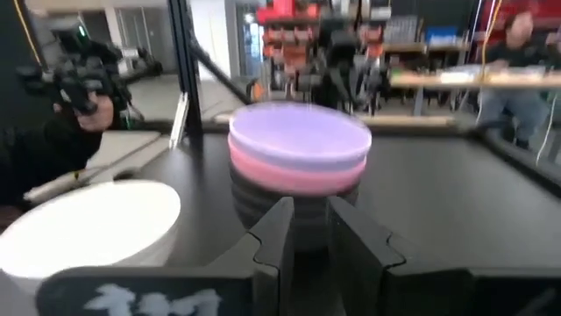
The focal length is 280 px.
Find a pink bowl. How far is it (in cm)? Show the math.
Pixel: (283, 180)
Edges: (231, 160), (357, 181)
Span in pixels = √((357 − 231)² + (181 − 160)²) = 128 px
Real span ≈ 12.2 cm
Distance from the camera = focal length × real span ÷ span in pixels = 280 × 12.2 ÷ 128 = 26.7 cm
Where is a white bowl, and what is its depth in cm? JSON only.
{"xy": [98, 226], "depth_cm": 30.5}
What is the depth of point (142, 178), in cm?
51.6
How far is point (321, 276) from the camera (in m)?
0.29
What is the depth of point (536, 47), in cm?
239.3
